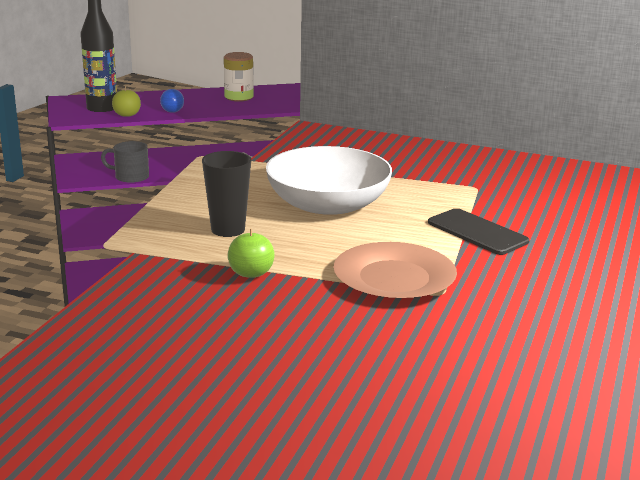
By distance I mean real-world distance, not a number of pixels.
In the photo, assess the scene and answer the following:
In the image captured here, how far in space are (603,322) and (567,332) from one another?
58 mm

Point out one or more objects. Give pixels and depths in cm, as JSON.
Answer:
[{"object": "phone", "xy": [479, 231], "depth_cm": 148.4}, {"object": "plate", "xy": [395, 269], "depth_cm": 137.5}]

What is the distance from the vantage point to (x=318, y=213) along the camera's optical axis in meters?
1.53

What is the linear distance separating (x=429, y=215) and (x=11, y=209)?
2.66 metres

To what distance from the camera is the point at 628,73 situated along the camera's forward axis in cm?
173.7

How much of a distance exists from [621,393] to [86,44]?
1656mm

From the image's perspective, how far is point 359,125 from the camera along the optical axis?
1.96 metres

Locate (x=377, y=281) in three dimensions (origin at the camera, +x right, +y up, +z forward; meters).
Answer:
(0.077, -0.056, 1.342)

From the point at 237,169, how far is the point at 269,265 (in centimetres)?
16.2

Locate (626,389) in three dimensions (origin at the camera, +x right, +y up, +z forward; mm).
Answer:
(345, -168, 1129)

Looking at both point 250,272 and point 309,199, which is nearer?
point 250,272

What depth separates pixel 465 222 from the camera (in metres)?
1.51

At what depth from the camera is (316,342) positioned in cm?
120.7

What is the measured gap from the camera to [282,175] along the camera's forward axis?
1.61m

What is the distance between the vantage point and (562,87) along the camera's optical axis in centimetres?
178.7

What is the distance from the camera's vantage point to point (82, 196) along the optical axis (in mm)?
3974

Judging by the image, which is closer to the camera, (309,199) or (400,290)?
(400,290)

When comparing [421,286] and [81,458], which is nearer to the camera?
[81,458]
